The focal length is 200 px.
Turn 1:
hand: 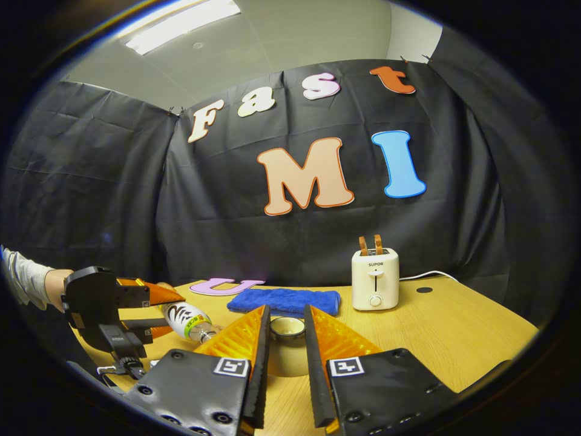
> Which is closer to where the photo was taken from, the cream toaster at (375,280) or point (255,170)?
The cream toaster at (375,280).
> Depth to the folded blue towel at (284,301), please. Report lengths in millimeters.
495 mm.
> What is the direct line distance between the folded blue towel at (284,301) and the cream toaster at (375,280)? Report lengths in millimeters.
253 mm.
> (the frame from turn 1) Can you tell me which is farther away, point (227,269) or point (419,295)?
Point (227,269).
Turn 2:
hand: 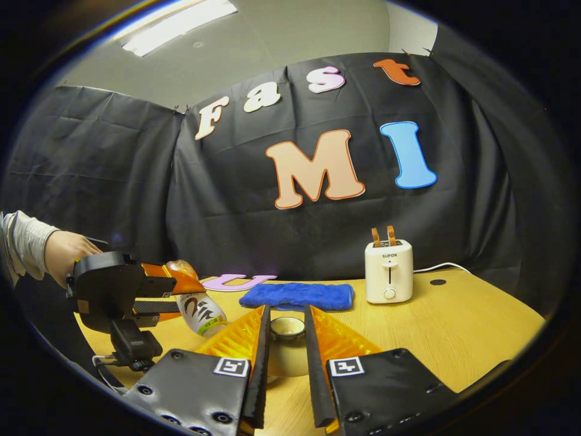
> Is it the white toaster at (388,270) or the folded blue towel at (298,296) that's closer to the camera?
The white toaster.
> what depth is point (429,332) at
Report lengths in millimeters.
224 mm.
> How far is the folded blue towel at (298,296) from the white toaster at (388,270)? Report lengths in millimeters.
248 mm.
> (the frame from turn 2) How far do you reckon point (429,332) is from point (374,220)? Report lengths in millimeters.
494 mm.
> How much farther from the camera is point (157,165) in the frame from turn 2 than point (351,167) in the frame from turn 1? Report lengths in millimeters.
336 mm.
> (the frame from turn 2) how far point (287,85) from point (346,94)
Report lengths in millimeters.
385 mm.
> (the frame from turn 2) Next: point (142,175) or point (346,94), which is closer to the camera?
Point (346,94).
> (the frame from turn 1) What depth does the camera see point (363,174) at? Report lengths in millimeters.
694 mm.
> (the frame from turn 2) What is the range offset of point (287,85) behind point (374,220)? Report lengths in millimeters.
239 mm.
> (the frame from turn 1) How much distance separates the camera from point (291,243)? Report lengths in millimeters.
785 mm.
